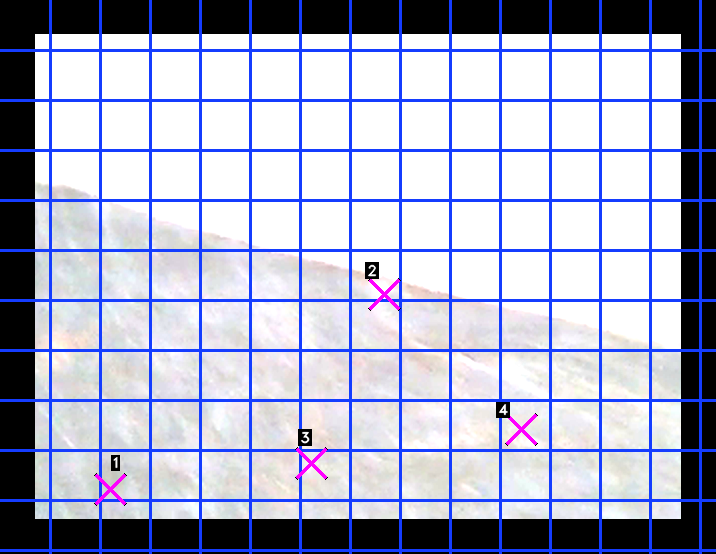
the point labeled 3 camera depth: 274 millimeters
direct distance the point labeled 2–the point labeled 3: 71 millimeters
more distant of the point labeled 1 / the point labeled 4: The point labeled 1
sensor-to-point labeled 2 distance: 242 millimeters
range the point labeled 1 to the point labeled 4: 186 millimeters
